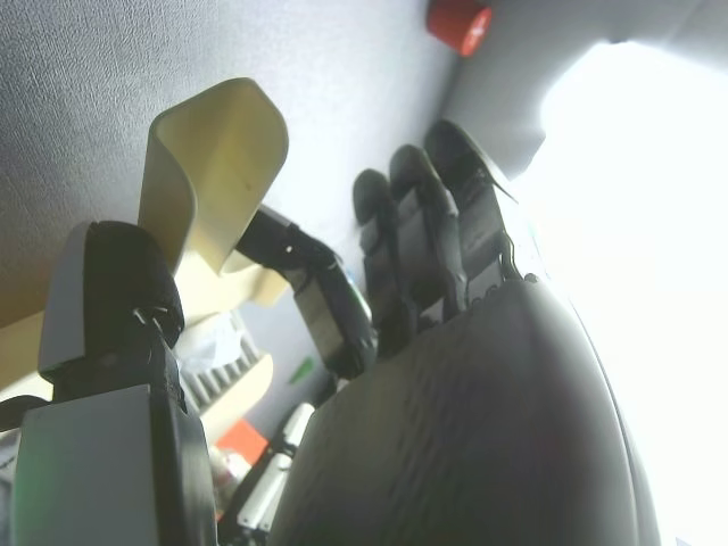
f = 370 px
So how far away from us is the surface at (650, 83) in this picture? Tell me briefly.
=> About 10.1in.
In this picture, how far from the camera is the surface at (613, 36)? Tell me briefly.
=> Depth: 9.8in.
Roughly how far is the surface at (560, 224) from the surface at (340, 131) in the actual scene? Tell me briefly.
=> Around 9.9in, point to point.
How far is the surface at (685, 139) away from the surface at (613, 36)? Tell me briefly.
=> roughly 3.6in
